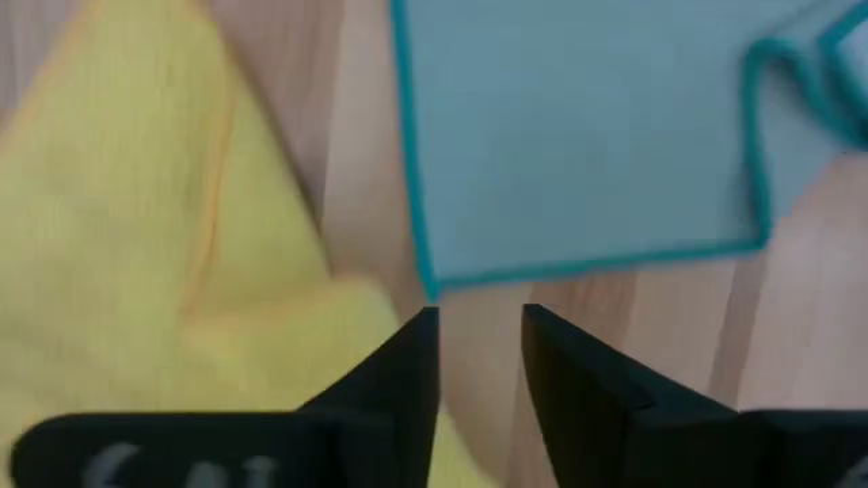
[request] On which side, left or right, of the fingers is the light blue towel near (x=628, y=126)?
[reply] I'd say right.
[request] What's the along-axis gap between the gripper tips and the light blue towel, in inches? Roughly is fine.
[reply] 3 in along the approach axis.
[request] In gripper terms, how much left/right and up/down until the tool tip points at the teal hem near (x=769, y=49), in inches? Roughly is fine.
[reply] You'd go 5 in to the right and 3 in up.
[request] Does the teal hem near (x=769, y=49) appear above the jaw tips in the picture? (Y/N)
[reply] Y.
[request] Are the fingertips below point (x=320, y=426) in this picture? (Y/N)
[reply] N.
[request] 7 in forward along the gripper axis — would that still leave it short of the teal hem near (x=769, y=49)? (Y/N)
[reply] N.
